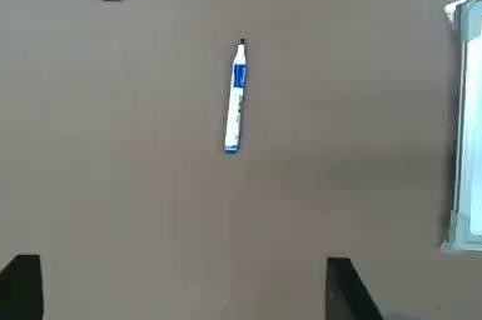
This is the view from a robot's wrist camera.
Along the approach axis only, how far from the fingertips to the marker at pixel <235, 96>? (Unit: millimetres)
426
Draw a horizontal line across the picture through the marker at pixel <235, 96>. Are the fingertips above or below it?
below
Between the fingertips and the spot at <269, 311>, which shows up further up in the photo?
the fingertips
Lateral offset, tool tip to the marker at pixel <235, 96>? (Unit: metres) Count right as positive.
+0.029
